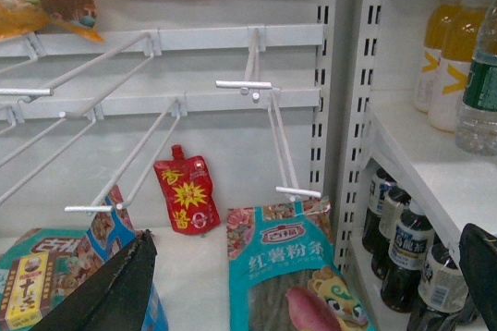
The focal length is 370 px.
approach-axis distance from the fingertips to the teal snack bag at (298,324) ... 23 cm.
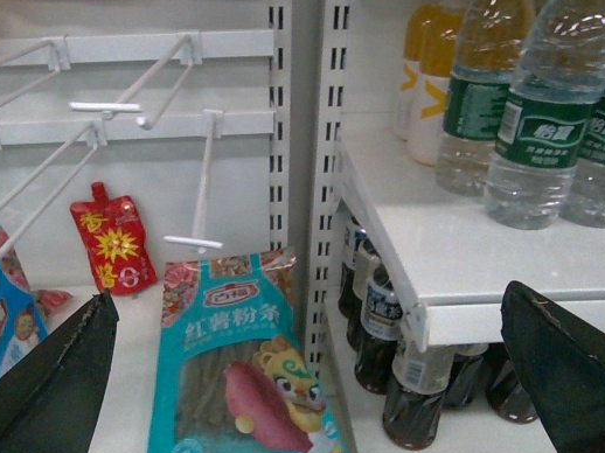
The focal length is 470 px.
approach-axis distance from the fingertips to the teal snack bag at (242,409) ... 23 cm.
